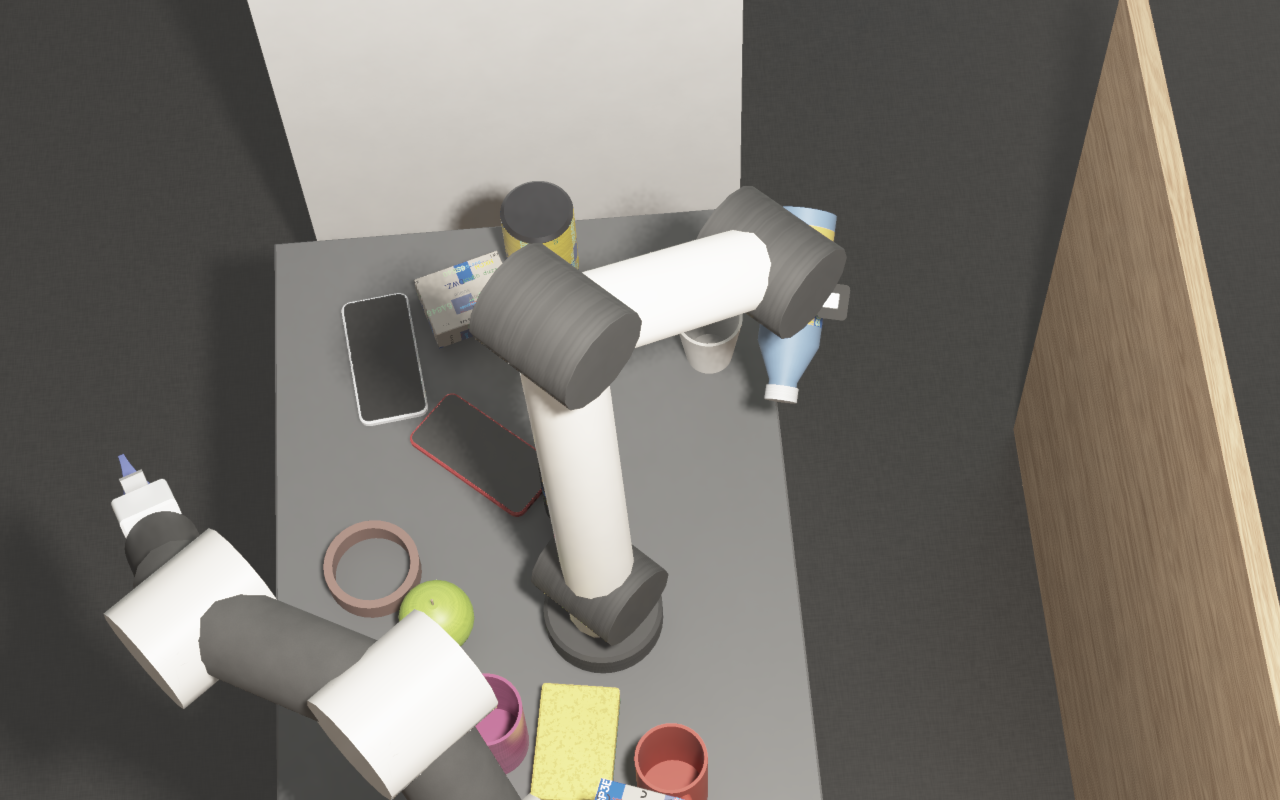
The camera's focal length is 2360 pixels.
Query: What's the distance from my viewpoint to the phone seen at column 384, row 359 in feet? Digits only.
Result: 7.9
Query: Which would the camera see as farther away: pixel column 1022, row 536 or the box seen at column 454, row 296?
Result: pixel column 1022, row 536
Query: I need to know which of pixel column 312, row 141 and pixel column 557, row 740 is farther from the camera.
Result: pixel column 312, row 141
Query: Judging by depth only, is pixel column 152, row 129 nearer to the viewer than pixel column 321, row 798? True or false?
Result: False
